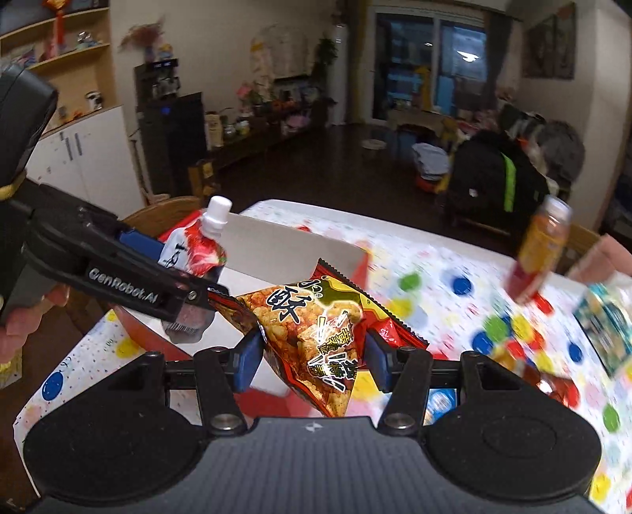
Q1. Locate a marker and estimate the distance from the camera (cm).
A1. This photo doesn't show any marker.

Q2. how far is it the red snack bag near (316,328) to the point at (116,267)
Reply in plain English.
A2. Just about 9.2 centimeters.

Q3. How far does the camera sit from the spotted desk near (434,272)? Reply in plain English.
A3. 48.7 centimeters or so.

